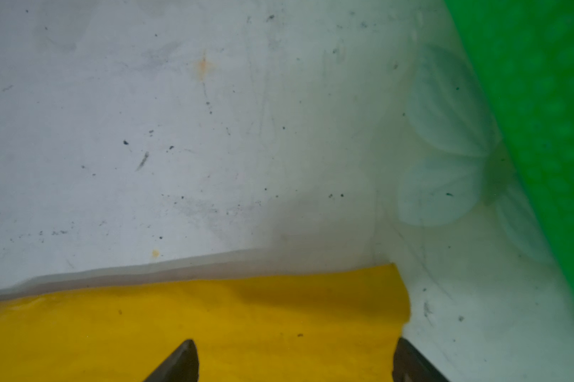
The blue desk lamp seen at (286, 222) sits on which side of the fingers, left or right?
I can't find the blue desk lamp in this picture.

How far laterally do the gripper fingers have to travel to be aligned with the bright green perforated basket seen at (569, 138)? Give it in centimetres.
I'd say 8.9 cm to the right.

